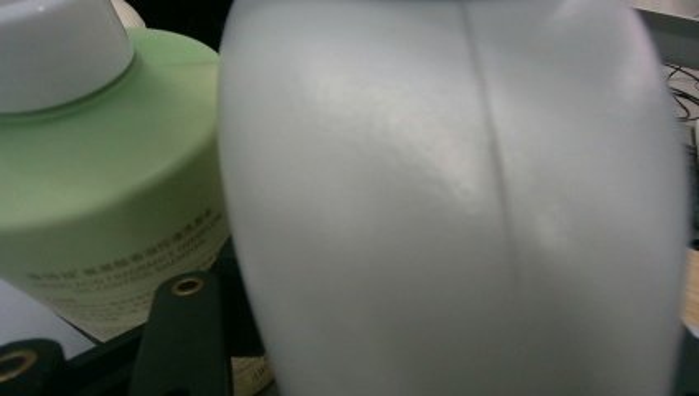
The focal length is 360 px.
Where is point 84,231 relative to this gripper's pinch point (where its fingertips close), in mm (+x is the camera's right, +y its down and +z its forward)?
(-63, 0, -39)

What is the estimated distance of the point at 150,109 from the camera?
84mm

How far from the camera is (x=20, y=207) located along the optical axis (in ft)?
0.225

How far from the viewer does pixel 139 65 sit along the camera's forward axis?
0.301 ft

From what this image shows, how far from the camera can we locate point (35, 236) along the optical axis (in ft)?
0.230

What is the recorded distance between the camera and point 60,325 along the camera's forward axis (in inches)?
9.29

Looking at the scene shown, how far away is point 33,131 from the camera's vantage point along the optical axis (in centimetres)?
7.7

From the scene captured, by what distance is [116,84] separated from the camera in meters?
0.086

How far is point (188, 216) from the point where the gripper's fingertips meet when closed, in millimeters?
54

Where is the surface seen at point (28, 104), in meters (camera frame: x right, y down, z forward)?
(-0.068, -0.020, 0.076)

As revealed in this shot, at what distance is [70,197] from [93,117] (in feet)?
0.067

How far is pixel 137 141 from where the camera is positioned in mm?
79

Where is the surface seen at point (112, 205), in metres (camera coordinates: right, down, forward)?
(-0.048, 0.002, 0.073)

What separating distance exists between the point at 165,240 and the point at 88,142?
2.7 centimetres

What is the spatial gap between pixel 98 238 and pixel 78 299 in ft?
0.089

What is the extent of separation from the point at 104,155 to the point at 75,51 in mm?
23

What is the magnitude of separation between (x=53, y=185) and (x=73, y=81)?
0.023m

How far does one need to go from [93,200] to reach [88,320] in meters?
0.050

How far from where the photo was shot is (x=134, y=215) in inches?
3.02

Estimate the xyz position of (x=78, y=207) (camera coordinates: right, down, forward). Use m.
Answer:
(-0.053, 0.002, 0.070)
